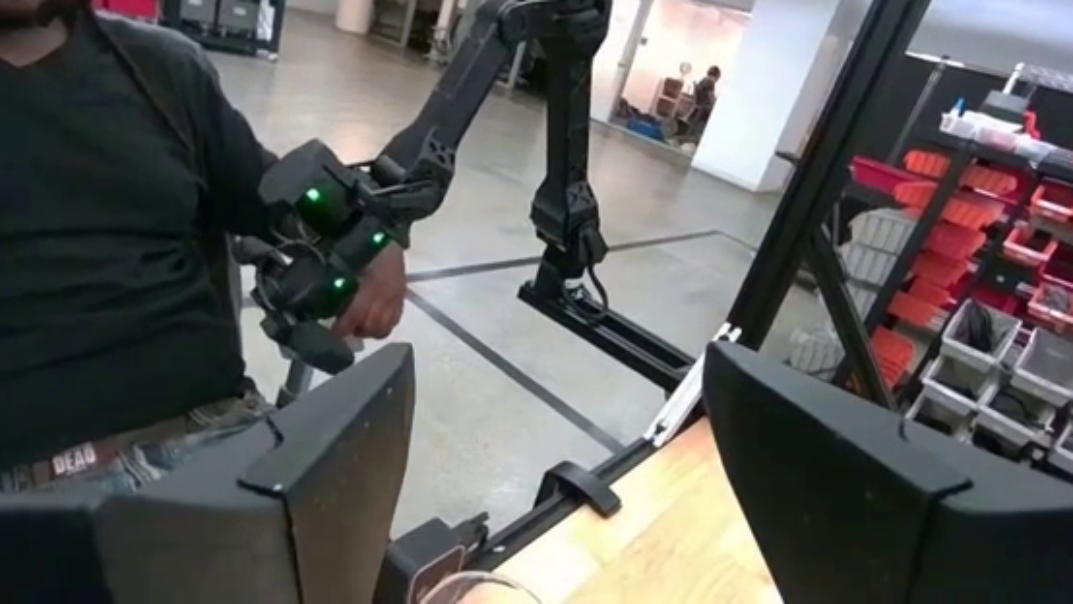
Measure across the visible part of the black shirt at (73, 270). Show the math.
Physical span ~ 39.4 cm
Endpoints: (73, 31), (73, 444)
Span in the image = 444 - 31 = 413 px
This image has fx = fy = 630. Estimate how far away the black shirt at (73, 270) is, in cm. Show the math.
Distance = focal length * physical span / span in the image = 630 * 39.4 / 413 = 60.1 cm
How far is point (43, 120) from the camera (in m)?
0.576
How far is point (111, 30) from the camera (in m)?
0.636
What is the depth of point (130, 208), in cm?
62.7
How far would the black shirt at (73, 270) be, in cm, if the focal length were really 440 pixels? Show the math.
Distance = focal length * physical span / span in the image = 440 * 39.4 / 413 = 42.0 cm
